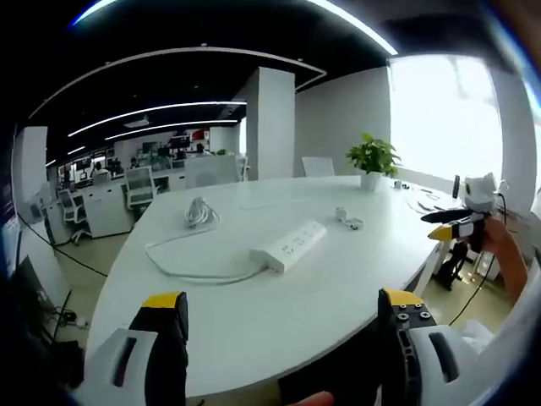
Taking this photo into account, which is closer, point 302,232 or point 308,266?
point 308,266

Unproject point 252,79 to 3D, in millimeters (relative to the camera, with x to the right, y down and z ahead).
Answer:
(-495, -2424, 2644)

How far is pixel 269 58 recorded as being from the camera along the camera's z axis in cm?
223.1

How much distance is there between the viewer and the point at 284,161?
10.276 feet

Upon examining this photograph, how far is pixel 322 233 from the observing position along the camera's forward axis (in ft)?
1.517

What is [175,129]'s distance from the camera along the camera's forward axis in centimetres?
455.0

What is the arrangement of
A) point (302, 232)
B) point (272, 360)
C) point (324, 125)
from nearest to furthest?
point (272, 360), point (302, 232), point (324, 125)

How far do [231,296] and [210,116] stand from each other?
6.038 meters

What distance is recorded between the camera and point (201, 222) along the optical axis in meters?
0.522

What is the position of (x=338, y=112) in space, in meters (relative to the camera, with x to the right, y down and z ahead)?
(1.074, -1.782, 2.753)

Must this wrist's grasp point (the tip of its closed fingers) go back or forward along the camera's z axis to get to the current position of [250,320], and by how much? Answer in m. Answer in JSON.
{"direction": "forward", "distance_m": 0.100}

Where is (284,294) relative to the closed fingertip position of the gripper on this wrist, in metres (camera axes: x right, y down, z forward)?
(0.012, 0.090, 0.152)

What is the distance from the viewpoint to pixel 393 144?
80.76 inches

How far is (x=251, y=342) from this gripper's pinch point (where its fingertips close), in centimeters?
14.0

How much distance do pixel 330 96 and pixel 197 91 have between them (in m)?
3.126

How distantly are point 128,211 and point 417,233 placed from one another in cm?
302.5

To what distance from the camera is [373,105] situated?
83.22 inches

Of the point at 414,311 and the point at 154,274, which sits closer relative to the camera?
the point at 414,311

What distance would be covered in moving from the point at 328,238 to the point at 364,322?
0.891 feet

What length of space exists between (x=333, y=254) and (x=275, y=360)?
0.915 ft

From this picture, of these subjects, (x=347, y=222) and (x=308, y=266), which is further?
(x=347, y=222)

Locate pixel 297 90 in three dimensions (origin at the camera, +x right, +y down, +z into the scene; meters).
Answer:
(0.451, -2.851, 3.556)

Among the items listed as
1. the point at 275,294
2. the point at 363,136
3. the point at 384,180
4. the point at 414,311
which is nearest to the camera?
the point at 414,311

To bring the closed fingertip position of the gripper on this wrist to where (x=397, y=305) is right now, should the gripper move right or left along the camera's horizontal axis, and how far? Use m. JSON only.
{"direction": "right", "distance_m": 0.069}

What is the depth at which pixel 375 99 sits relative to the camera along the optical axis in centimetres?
203.9

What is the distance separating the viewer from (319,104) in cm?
310.2

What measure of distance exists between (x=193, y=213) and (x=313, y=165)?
55.38 inches
